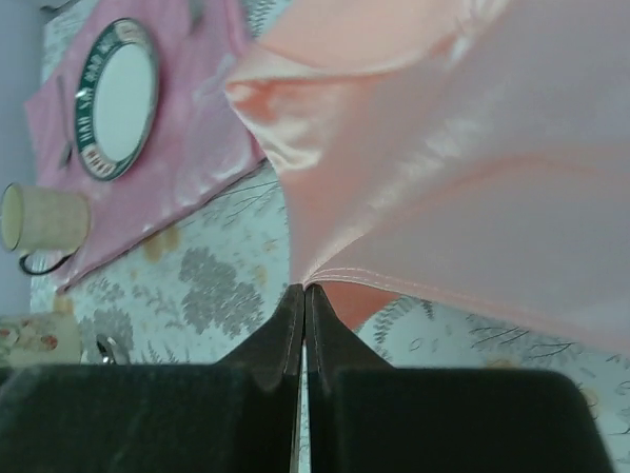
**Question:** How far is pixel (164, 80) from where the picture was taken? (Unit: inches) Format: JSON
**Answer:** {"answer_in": 18.3}

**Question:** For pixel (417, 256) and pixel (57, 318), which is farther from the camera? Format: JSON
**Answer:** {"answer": "pixel (57, 318)"}

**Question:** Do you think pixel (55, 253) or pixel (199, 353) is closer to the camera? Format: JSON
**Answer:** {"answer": "pixel (199, 353)"}

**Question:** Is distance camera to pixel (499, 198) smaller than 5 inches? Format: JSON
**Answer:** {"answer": false}

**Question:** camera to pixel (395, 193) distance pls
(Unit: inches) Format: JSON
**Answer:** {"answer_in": 10.0}

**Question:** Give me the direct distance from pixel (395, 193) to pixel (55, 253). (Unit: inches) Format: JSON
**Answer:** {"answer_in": 20.6}

